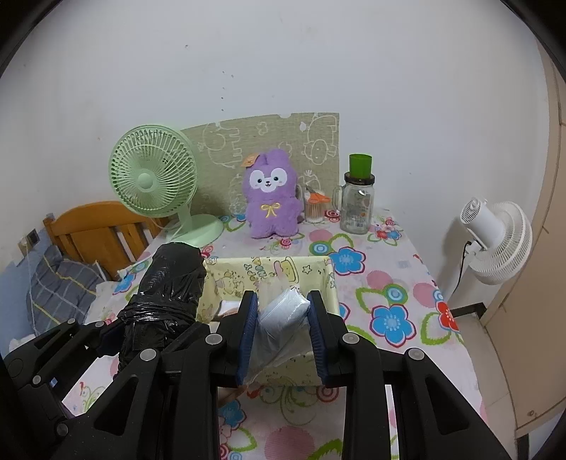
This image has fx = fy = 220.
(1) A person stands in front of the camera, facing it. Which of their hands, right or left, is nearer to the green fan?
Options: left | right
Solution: right
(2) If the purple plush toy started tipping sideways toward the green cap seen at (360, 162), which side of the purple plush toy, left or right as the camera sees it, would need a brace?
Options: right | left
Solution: right
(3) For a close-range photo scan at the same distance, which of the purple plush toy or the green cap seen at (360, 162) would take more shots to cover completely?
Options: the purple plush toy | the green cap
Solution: the purple plush toy
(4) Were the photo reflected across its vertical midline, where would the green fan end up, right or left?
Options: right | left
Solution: right
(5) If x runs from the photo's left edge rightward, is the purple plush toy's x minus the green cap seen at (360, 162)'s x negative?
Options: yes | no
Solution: yes
